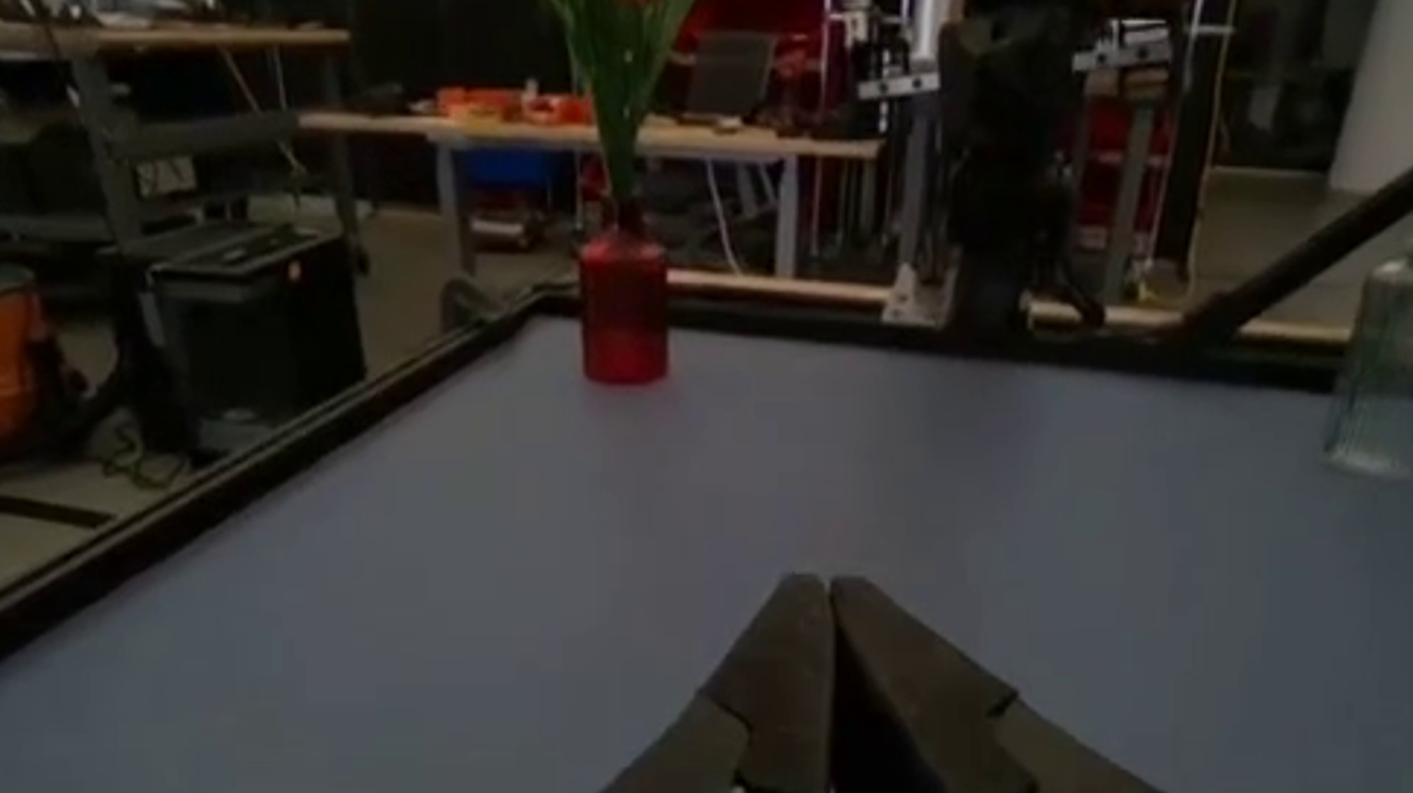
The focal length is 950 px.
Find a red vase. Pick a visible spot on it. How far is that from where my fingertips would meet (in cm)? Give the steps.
Where the fingertips would meet: at (842, 629), depth ≈ 11.0 cm
Red vase: at (622, 260), depth ≈ 61.7 cm
Ahead = object depth − fingertip depth = 61.7 − 11.0 = 50.7 cm
Right of the fingertips ≈ -9.7 cm
Down from the fingertips ≈ -15.1 cm
Total distance = √(ahead² + right² + down²) = √(50.7² + (-9.7)² + (-15.1)²) = 53.8 cm
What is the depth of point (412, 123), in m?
2.899
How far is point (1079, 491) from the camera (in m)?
0.514
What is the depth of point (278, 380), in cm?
231.0
